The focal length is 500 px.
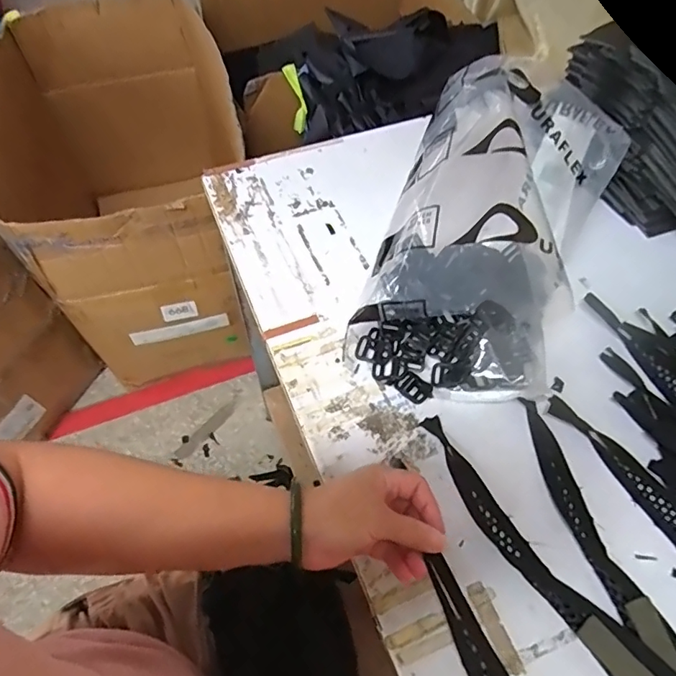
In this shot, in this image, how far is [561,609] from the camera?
403mm

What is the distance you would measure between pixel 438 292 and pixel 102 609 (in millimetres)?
442

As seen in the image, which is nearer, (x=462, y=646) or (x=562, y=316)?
(x=462, y=646)

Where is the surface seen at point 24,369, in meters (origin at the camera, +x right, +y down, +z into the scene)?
(-0.628, 0.063, 1.006)

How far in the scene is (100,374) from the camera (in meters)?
1.315

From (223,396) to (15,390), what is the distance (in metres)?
0.453

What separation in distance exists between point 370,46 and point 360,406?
0.705m

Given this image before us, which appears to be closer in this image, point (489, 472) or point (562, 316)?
point (489, 472)

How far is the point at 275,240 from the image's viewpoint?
605 mm

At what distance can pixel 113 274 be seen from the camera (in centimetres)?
93.4

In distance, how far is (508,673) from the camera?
0.390 metres

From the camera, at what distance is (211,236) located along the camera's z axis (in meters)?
0.941

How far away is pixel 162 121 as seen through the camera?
1.486 m

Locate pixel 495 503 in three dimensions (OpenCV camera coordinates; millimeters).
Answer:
(142, 148, 452)

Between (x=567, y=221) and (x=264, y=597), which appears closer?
(x=264, y=597)

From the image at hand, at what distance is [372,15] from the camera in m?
1.341

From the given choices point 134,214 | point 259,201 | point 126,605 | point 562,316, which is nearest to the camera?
point 126,605

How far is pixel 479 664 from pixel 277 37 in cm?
141.3

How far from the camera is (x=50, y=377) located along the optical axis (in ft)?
3.600

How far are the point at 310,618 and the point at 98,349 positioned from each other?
2.781 ft

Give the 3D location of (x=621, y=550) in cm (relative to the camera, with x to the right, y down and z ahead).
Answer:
(24.4, 18.3, 43.2)

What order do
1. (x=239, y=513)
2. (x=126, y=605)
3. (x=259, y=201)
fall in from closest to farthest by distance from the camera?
(x=239, y=513) → (x=126, y=605) → (x=259, y=201)

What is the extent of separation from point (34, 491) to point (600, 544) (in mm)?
440
